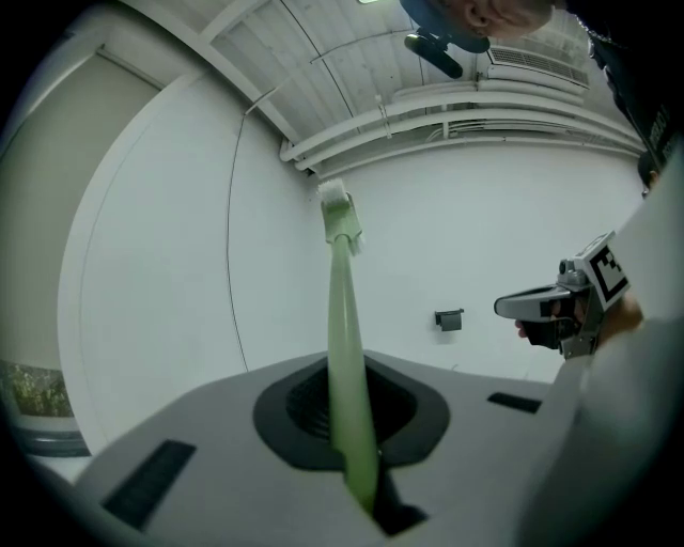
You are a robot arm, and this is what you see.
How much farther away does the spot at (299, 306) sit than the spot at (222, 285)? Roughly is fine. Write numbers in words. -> Fifty-five centimetres.
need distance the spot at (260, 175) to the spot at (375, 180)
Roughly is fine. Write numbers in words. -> Ninety-seven centimetres.
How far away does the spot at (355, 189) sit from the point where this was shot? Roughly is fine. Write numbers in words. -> One hundred forty-one centimetres.
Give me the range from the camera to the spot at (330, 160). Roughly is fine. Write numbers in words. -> One hundred fifty-three centimetres.
